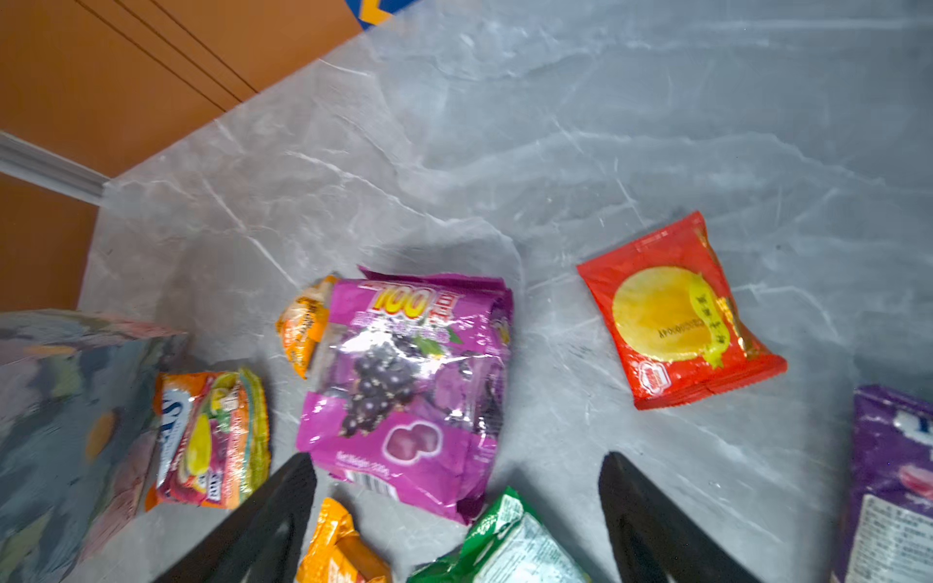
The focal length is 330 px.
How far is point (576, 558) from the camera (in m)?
0.22
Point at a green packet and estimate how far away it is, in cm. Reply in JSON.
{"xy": [510, 549], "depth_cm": 20.7}
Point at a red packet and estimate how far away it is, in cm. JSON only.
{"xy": [691, 355], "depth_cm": 20.6}
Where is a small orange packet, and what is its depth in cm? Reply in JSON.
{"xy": [338, 559], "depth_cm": 25.6}
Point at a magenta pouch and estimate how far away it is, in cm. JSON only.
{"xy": [403, 403], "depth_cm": 23.1}
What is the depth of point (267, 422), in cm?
33.9
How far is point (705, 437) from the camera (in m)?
0.21
